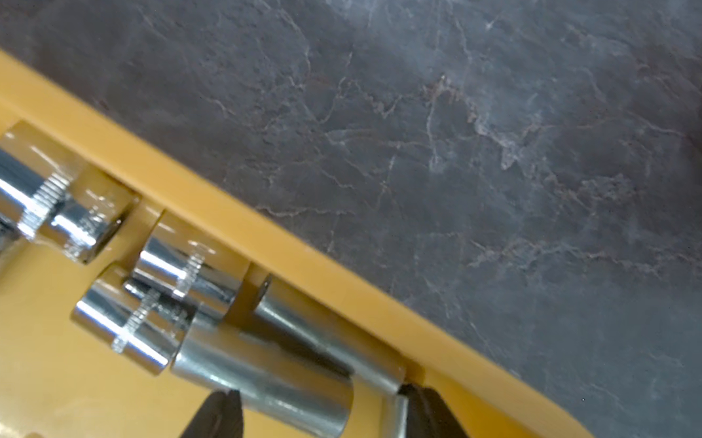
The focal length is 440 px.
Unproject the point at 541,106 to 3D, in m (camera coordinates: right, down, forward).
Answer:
(0.064, -0.036, 0.149)

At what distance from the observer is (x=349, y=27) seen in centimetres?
13.0

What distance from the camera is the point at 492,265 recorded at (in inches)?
5.93

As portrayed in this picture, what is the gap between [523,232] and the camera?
15.2cm

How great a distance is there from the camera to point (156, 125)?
0.120 meters

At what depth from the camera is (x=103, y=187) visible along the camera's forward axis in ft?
0.326

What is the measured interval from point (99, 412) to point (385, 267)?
88 mm

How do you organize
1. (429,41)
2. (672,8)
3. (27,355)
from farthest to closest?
(672,8) → (429,41) → (27,355)

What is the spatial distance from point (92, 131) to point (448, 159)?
108mm

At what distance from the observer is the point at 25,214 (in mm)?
93

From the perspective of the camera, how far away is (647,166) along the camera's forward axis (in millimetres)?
162

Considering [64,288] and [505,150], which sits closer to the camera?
[64,288]

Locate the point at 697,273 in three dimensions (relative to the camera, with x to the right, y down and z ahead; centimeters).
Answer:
(12.5, 1.7, 17.1)

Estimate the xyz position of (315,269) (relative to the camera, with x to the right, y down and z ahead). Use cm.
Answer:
(-0.6, 0.7, 6.8)

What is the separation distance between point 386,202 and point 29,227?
0.308ft

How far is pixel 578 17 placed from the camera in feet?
0.490

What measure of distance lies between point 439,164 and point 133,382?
107 millimetres

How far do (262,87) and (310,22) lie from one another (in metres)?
0.024

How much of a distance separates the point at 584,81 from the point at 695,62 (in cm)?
4.7

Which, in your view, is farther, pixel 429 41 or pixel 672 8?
pixel 672 8

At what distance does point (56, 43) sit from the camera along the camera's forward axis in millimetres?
111

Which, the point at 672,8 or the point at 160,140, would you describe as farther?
the point at 672,8

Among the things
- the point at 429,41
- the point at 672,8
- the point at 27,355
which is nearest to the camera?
the point at 27,355
